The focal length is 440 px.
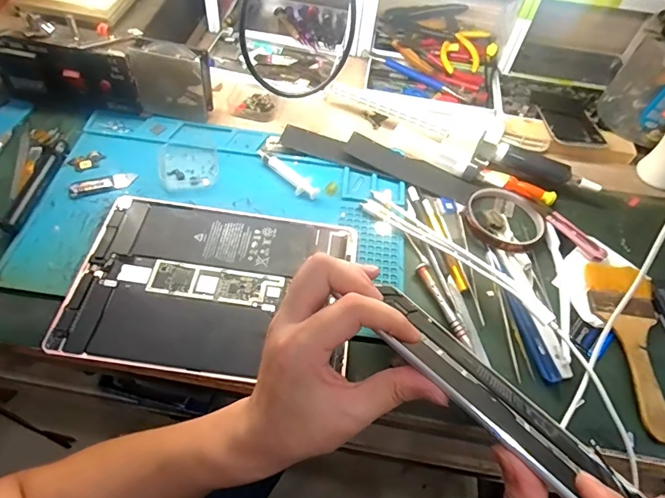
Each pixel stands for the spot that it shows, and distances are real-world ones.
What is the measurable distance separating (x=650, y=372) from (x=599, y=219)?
6.99 inches

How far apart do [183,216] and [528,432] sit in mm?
353

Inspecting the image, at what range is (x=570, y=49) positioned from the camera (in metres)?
0.664

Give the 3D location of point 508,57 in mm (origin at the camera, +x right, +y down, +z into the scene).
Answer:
(240, -263, 612)

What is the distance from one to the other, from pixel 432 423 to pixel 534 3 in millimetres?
511

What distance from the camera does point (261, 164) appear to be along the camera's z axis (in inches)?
19.54

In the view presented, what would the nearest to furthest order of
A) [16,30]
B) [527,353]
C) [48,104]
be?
[527,353]
[16,30]
[48,104]

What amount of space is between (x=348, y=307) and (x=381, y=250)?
219mm

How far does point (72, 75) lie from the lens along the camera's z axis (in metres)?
0.479

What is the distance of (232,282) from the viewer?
410mm

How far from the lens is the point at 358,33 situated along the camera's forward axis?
612 mm

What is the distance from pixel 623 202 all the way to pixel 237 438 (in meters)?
0.506

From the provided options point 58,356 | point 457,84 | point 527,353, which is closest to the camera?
point 58,356

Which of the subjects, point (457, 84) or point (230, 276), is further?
point (457, 84)

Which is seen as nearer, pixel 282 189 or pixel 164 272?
pixel 164 272

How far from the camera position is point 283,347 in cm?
24.4

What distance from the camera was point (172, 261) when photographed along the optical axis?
41.7cm

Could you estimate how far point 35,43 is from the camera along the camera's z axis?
458 mm

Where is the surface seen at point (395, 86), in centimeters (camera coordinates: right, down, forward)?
(8.7, -22.6, 61.5)

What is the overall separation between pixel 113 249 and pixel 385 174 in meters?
0.299

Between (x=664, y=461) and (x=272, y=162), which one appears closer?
(x=664, y=461)

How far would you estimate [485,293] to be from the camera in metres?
0.435

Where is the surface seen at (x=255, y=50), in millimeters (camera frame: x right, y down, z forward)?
(-107, -276, 612)
